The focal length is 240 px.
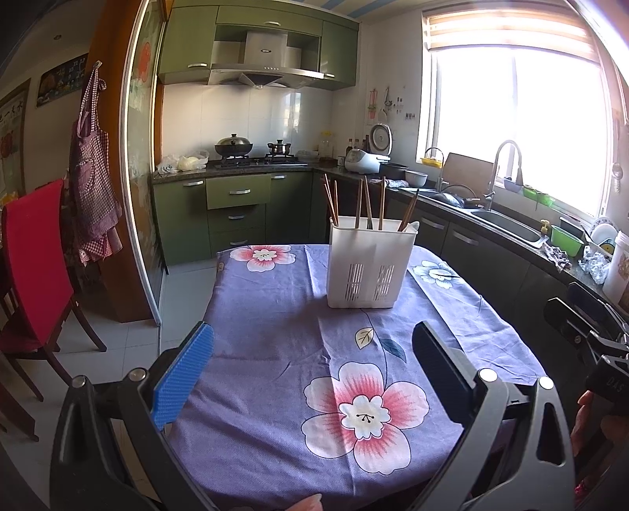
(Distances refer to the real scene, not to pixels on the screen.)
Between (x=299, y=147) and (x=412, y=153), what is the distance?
1212 mm

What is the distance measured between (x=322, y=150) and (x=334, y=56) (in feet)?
3.414

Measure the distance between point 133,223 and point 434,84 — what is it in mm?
2247

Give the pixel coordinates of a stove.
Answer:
(256, 157)

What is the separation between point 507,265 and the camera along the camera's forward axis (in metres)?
0.676

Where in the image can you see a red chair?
[35, 267]

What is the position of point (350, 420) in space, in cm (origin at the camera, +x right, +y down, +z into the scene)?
(4.5, 19.6, 24.2)

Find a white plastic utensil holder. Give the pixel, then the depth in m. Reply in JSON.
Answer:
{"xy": [372, 263], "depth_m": 0.395}

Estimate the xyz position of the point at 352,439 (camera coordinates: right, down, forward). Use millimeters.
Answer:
(46, 209, 218)

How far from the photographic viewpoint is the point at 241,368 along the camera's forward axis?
0.993ft

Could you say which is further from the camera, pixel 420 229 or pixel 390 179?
pixel 390 179

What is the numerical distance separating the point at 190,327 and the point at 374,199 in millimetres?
1323

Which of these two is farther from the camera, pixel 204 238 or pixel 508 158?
pixel 204 238

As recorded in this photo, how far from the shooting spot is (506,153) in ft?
3.379

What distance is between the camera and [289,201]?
1.941 metres

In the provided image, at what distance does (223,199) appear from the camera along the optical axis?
5.248ft

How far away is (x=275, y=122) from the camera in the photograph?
6.948 ft

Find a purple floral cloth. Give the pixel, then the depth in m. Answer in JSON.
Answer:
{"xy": [274, 314], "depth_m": 0.413}

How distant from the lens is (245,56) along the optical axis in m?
1.437

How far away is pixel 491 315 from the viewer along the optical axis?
0.410 m
